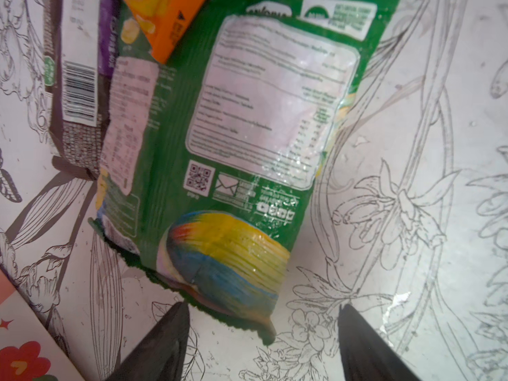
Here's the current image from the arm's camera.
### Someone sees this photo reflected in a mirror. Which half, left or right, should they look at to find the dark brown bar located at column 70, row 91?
right

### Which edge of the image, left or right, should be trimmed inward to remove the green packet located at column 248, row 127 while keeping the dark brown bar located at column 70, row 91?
right

